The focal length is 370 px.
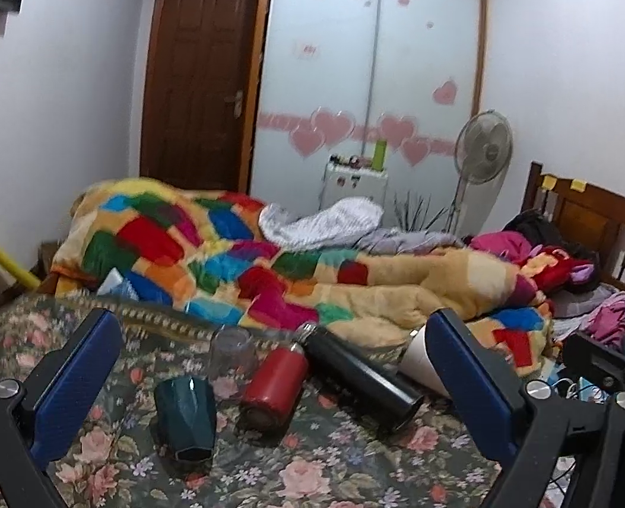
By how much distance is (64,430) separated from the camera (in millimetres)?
71

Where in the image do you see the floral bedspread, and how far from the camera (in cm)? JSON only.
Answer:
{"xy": [273, 497], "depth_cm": 33.2}

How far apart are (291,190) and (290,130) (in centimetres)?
39.7

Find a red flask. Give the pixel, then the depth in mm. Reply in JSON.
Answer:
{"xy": [276, 375], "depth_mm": 437}

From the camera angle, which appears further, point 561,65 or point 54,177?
point 54,177

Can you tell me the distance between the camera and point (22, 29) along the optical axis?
3.145ft

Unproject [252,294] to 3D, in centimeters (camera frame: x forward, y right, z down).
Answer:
(86.0, -14.1, 9.6)

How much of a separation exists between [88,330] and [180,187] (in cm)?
302.5

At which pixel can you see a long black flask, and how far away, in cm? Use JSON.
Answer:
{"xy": [362, 375], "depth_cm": 45.7}

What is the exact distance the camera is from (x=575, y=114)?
1339 mm

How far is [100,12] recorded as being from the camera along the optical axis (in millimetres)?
1609

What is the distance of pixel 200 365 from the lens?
50.8 centimetres

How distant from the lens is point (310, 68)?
6.849 feet

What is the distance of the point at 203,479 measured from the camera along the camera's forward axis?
1.106 ft

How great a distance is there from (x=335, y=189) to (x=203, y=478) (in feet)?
6.026

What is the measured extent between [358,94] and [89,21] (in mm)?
1768

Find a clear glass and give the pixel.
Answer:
(234, 348)

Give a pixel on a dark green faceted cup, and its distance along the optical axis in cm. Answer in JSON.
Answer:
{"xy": [187, 416], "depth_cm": 35.1}

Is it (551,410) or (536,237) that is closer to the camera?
(551,410)

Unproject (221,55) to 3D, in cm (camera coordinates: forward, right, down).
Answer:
(249.6, -69.8, -155.1)

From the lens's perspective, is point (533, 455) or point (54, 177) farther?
point (54, 177)

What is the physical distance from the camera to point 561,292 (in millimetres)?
1105

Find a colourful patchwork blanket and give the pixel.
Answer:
(273, 265)
